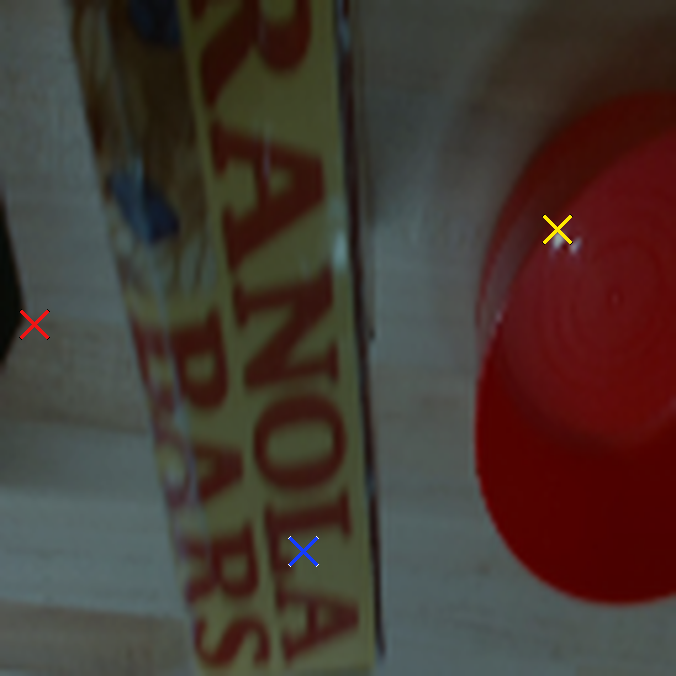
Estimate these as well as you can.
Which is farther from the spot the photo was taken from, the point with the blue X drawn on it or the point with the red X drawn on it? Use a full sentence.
Comparing how far the point with the blue X drawn on it and the point with the red X drawn on it are from the camera, the farther is the point with the red X drawn on it.

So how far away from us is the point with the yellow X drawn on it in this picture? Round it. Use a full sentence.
The camera depth at the point with the yellow X drawn on it is 22 cm.

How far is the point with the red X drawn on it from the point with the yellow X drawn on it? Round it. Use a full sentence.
From the point with the red X drawn on it to the point with the yellow X drawn on it it is 19 cm.

